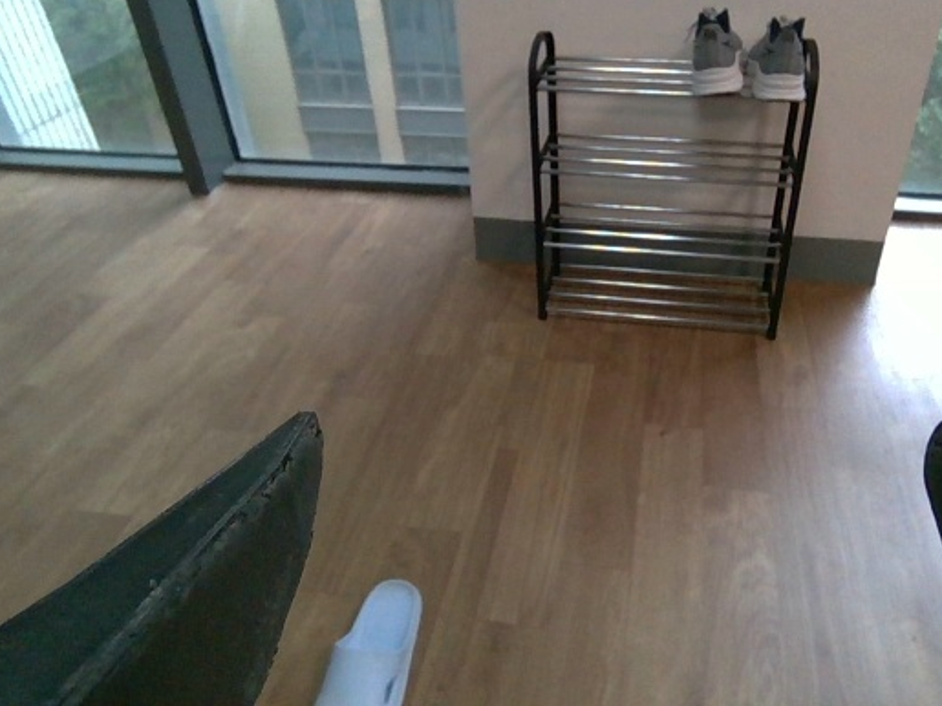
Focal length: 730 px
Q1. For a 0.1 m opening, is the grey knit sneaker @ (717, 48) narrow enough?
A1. Yes.

